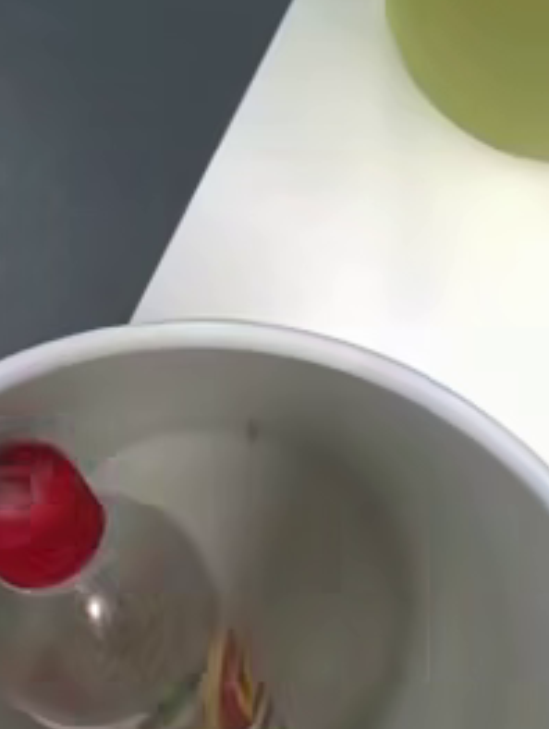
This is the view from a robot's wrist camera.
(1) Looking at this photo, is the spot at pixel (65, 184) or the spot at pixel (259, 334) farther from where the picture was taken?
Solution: the spot at pixel (65, 184)
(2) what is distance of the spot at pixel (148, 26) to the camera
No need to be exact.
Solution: 1232 mm
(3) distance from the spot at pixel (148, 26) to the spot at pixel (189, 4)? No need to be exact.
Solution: 54 mm
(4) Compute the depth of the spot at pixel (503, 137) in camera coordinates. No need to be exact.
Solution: 447 mm
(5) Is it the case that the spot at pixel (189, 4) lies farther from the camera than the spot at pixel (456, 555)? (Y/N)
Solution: Y
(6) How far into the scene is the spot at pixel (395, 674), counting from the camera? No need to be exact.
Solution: 433 mm
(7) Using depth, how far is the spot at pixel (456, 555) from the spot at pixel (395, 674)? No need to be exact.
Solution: 107 mm
